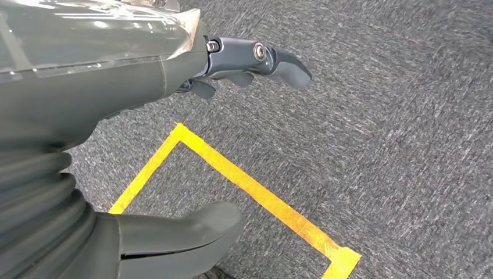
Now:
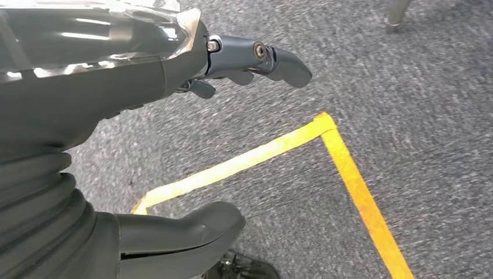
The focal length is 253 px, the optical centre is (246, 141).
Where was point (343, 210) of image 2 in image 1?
out of view
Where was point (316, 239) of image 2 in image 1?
out of view
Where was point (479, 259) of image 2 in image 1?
out of view
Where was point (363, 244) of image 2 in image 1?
out of view
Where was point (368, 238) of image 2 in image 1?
out of view
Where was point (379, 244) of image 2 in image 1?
out of view
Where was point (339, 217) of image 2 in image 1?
out of view
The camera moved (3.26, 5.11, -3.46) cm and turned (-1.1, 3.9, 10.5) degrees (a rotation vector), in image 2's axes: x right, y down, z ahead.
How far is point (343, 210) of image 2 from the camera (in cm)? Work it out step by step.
Match in image 1: out of view, so can't triangulate
Depth ≈ 42.7 cm
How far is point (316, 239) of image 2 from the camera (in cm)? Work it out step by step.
Match in image 1: out of view, so can't triangulate
Depth ≈ 43.1 cm
